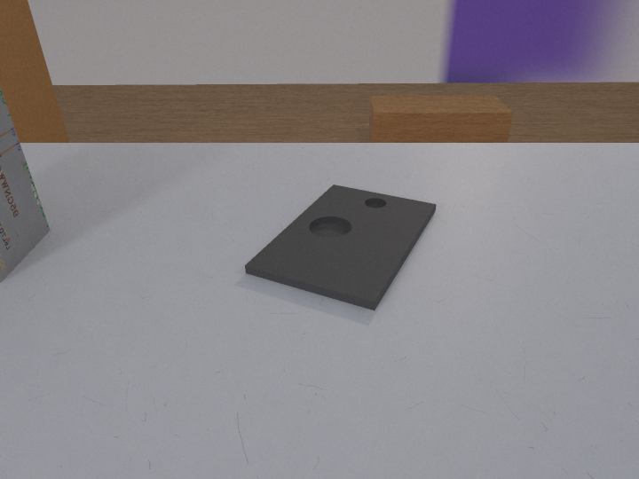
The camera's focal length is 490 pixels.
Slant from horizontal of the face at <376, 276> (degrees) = 0
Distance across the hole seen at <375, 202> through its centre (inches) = 0.8
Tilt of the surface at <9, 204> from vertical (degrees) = 0
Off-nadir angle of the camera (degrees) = 59
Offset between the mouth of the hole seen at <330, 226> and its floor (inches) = 0.3
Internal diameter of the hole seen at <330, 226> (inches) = 1.5
